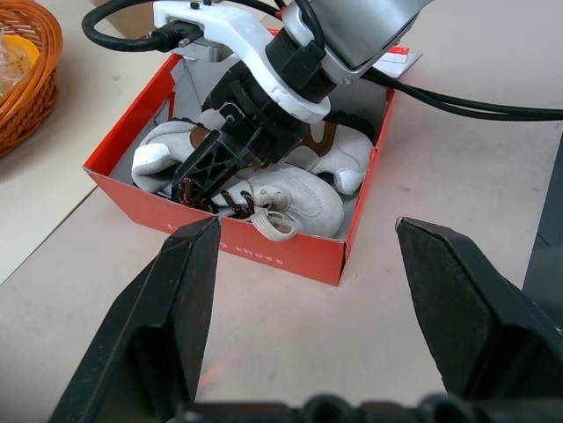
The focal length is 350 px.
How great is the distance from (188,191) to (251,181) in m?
0.044

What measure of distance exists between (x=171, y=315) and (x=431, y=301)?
0.059m

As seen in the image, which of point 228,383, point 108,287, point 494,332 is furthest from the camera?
point 108,287

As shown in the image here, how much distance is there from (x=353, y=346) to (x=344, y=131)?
16.6 centimetres

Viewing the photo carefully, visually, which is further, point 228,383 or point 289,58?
point 228,383

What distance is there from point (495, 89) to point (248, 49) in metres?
0.302

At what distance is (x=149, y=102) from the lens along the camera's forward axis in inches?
11.94

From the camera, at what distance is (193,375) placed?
0.240ft

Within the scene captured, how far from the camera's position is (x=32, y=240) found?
327 mm

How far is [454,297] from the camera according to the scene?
72 millimetres

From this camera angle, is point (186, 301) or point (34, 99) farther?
point (34, 99)

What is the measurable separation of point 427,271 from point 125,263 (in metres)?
0.280

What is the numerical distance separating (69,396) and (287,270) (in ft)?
0.764

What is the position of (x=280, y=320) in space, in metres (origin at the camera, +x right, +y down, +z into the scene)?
(0.000, 0.083, 0.266)

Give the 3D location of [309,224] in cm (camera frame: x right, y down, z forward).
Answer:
(2.1, 0.9, 25.1)

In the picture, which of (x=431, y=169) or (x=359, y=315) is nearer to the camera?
(x=359, y=315)

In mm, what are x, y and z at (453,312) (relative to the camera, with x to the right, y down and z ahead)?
(36, 21, 72)

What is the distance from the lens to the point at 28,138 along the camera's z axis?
39.7 centimetres

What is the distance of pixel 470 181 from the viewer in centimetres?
31.2

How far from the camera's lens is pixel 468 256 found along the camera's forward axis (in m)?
0.072

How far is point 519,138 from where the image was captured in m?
0.332

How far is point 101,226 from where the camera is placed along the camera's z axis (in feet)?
1.073

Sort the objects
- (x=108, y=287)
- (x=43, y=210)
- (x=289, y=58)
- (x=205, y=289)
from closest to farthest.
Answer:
(x=205, y=289) → (x=289, y=58) → (x=108, y=287) → (x=43, y=210)
